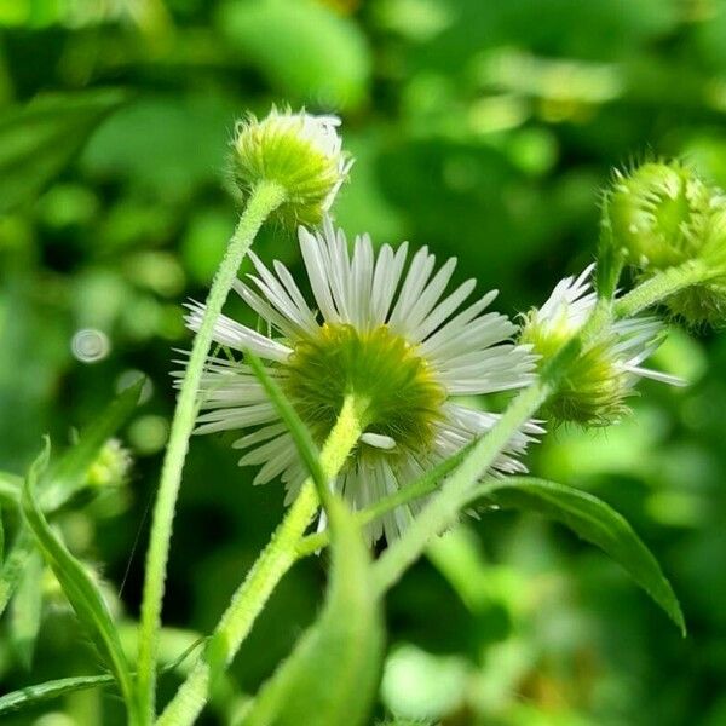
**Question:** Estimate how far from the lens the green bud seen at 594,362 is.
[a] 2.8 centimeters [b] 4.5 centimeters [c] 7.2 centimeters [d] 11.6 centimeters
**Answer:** [d]

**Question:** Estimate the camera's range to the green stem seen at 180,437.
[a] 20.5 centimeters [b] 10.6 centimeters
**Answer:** [b]

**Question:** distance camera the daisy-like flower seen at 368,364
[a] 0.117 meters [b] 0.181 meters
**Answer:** [a]

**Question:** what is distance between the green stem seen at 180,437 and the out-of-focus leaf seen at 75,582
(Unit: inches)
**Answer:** 0.3 inches

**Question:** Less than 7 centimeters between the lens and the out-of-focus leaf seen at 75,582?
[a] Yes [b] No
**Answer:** [b]

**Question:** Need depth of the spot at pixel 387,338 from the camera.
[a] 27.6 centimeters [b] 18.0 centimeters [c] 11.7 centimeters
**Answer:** [c]

